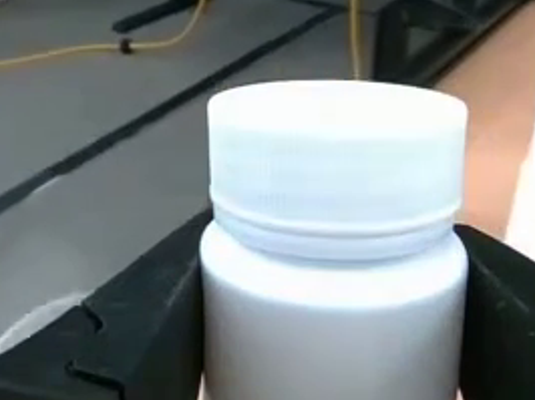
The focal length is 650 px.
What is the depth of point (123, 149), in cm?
188.6
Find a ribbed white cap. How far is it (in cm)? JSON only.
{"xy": [334, 153], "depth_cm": 8.4}
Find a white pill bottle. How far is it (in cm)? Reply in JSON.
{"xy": [330, 248], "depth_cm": 8.6}
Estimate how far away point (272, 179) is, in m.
0.086
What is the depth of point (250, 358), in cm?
9.1
